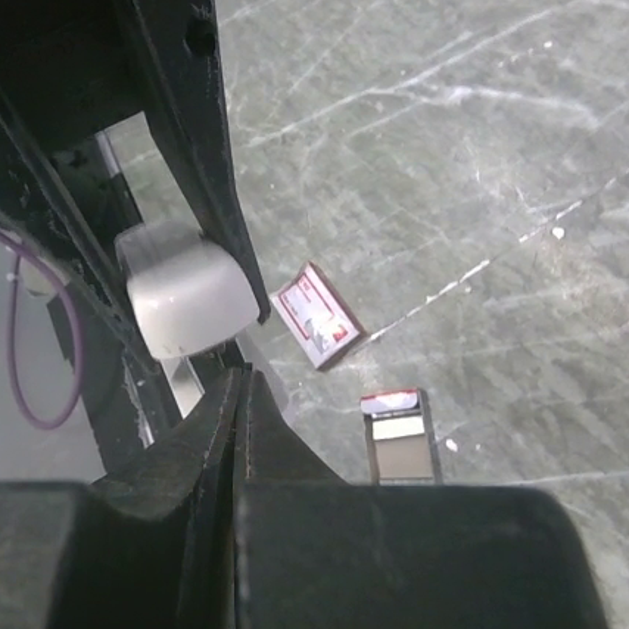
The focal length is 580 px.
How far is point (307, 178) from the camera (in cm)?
44.2
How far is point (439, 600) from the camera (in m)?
0.03
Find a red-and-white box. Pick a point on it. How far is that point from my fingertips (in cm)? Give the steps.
Where the fingertips would meet: pixel (242, 384), depth ≈ 14.9 cm
Red-and-white box: pixel (321, 323), depth ≈ 39.7 cm
Forward = object depth − fingertip depth = 39.7 − 14.9 = 24.8 cm
Right of the fingertips ≈ 4.6 cm
Down from the fingertips ≈ -1.1 cm
Distance = √(forward² + right² + down²) = √(24.8² + 4.6² + (-1.1)²) = 25.2 cm
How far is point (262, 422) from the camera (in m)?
0.11
